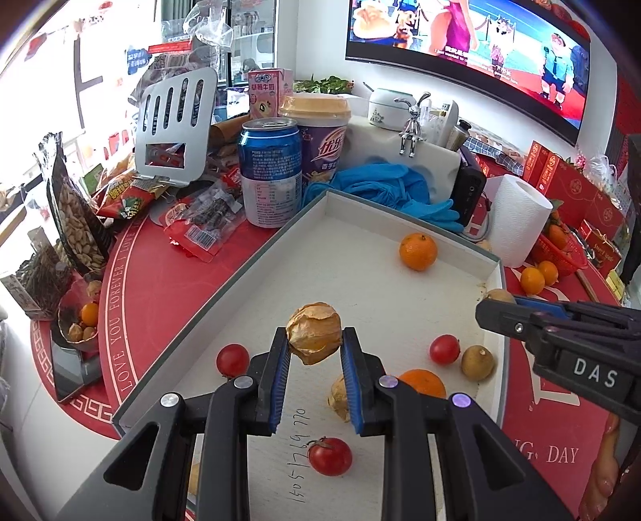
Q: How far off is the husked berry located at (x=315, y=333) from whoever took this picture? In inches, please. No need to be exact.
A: The husked berry located at (x=315, y=333) sits about 4 in away.
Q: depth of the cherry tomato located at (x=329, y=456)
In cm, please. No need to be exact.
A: Looks like 10 cm.
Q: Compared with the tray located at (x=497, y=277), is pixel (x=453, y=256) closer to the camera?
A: No
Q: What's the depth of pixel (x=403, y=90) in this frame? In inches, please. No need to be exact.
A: That's 52 in.
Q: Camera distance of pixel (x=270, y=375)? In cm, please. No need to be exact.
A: Estimated at 8 cm.
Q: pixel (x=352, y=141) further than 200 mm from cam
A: Yes
